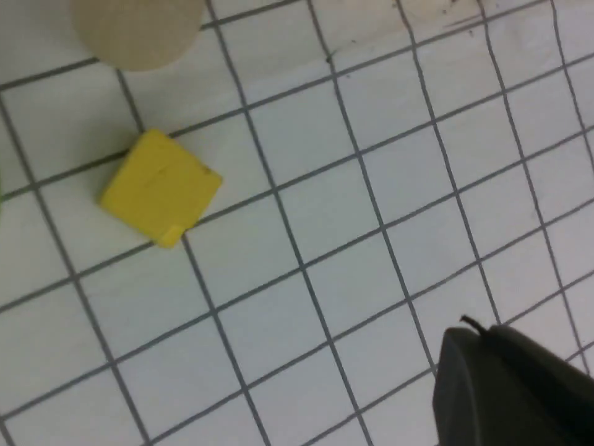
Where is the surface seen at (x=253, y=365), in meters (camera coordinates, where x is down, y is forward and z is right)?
(0.066, 0.256, -0.020)

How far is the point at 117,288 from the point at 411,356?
151mm

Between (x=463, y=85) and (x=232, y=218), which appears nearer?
(x=232, y=218)

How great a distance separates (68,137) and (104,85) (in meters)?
0.027

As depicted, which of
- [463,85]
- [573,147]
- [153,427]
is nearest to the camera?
[153,427]

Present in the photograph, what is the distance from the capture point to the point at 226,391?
9.87 inches

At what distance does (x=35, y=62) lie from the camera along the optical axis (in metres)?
0.220

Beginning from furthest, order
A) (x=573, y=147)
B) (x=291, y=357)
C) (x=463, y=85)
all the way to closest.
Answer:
(x=573, y=147), (x=463, y=85), (x=291, y=357)

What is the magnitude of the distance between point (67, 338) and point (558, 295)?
268 mm

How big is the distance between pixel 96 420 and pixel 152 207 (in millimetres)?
97

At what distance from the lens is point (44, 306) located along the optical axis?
22.4 cm

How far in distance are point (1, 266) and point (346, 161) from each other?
6.33 inches

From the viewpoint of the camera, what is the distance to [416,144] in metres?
0.290

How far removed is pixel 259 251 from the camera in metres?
0.259

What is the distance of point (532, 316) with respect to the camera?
32.4 cm

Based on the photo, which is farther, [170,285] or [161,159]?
[170,285]

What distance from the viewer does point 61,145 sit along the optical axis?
0.225 metres

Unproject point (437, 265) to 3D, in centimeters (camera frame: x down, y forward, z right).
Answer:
(2.2, 29.6, 7.3)

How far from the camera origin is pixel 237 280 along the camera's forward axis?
255 millimetres

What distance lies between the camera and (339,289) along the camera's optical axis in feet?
0.900

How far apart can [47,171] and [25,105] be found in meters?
0.027

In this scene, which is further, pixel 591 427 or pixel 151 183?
pixel 151 183

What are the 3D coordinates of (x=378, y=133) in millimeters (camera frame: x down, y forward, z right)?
(-45, 282, 40)
